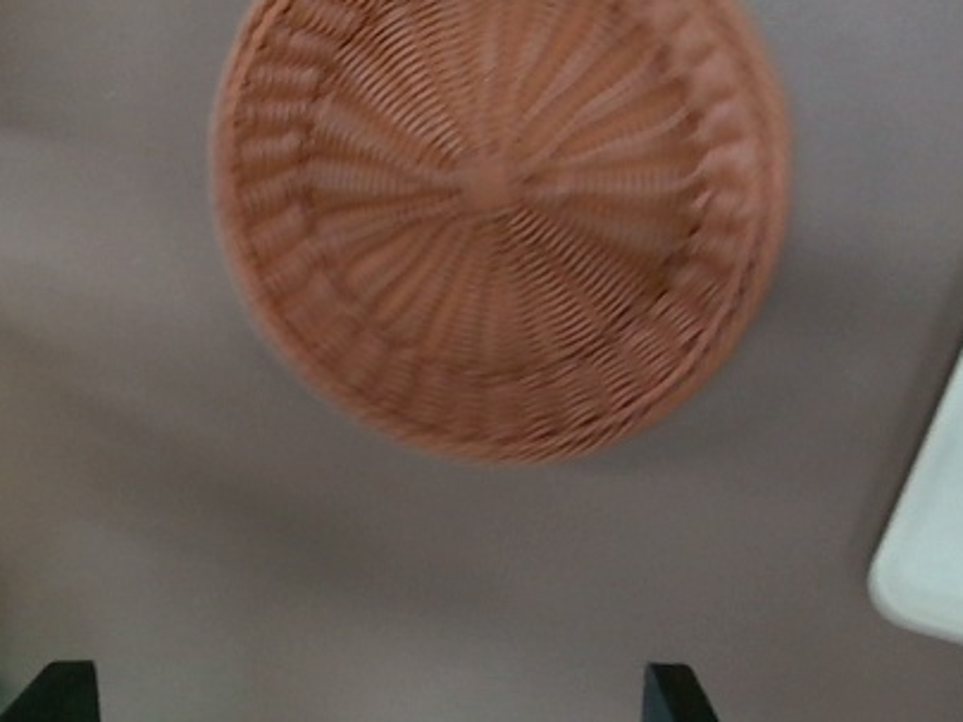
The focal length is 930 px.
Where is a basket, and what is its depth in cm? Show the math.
Pixel: (501, 160)
Opposite edges: (213, 167), (787, 167)
Size in pixels = 787 - 213 = 574 px
True size ≈ 29.0 cm
Depth = focal length * true size / size in pixels = 930 * 29.0 / 574 = 47.0 cm
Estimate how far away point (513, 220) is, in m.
0.511
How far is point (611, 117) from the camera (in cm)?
48.1
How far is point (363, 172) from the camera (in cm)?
52.0
